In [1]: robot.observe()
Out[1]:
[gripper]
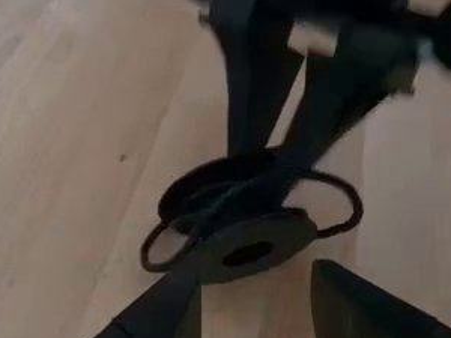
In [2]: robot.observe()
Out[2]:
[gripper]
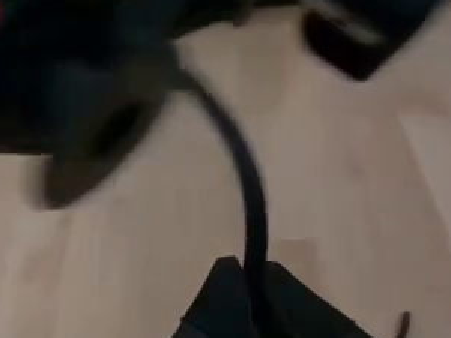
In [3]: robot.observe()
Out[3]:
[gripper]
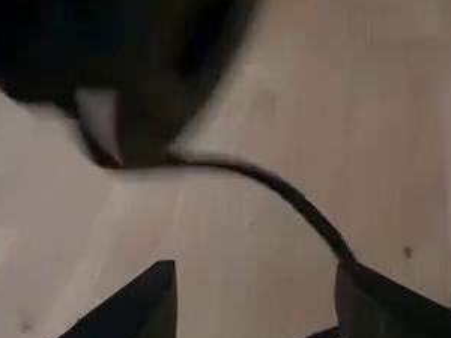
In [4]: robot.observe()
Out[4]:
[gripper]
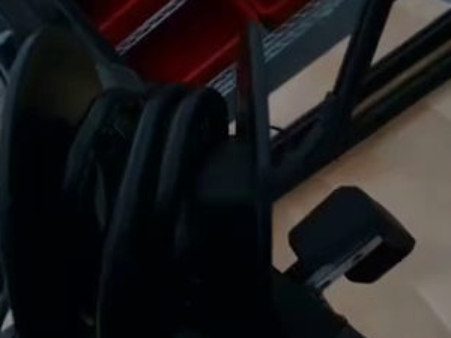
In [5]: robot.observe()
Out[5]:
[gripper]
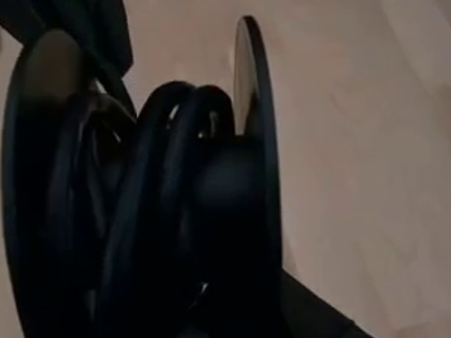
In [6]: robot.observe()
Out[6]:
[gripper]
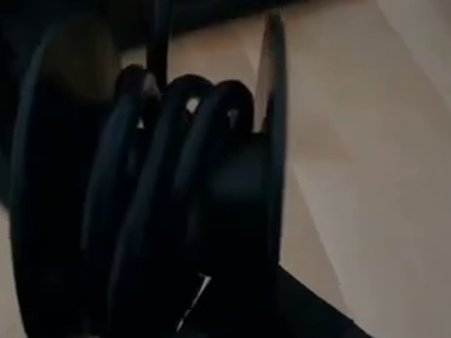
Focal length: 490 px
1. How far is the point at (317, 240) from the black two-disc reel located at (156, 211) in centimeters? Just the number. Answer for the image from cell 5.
23.5
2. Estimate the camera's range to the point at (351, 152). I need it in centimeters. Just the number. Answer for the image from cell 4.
52.9
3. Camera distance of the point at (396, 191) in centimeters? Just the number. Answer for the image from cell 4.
46.3
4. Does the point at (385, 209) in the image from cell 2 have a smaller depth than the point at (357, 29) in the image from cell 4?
yep
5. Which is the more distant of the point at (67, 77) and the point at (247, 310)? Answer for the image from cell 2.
point at (67, 77)
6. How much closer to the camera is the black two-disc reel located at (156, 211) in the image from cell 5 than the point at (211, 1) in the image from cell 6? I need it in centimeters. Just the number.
38.0
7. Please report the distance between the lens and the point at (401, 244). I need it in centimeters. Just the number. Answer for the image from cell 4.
23.7
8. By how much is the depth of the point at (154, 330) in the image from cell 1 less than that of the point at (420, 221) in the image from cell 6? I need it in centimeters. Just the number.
25.9
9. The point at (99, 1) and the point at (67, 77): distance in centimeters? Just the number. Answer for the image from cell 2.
3.5
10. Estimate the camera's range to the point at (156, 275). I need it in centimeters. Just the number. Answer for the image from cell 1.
25.3
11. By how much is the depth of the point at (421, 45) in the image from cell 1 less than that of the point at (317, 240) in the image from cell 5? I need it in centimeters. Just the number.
12.4
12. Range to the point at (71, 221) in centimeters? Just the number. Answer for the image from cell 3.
26.5
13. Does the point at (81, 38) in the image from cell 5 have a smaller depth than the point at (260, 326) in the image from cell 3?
yep
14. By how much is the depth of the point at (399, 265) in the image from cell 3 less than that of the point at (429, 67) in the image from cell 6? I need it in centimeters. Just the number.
20.7
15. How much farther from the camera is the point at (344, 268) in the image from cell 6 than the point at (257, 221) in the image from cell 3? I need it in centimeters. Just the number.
8.5
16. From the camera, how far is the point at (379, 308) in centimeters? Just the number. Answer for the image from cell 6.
30.1
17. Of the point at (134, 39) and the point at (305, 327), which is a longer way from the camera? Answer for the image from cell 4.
point at (134, 39)
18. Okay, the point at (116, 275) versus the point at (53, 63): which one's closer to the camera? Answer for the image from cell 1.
point at (116, 275)
